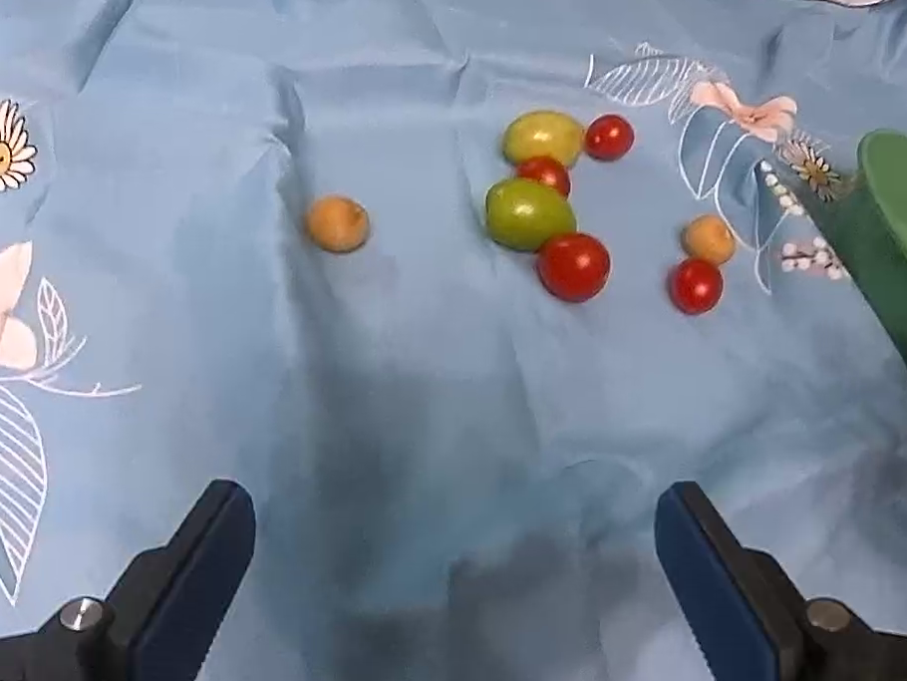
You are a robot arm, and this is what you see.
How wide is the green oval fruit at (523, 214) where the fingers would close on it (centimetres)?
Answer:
approximately 3.8 cm
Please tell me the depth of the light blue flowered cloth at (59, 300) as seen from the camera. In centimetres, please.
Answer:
approximately 22.4 cm
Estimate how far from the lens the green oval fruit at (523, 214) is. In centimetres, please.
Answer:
approximately 27.4 cm
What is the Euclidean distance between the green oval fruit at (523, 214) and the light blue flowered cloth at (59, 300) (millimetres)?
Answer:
approximately 213 mm
